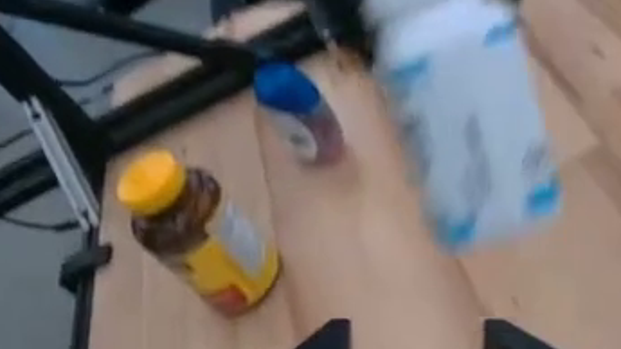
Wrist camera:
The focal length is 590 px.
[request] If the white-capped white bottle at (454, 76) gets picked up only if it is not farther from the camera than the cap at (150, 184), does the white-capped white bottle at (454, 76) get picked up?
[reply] yes
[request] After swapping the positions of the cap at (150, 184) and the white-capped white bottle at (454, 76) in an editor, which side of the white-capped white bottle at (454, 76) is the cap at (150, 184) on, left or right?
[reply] right
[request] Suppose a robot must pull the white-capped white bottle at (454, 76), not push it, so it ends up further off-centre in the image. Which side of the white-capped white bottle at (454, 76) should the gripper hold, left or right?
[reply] right
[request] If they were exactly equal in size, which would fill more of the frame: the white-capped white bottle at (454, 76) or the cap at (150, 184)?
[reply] the white-capped white bottle
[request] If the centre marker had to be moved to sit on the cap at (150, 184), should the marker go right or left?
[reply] left
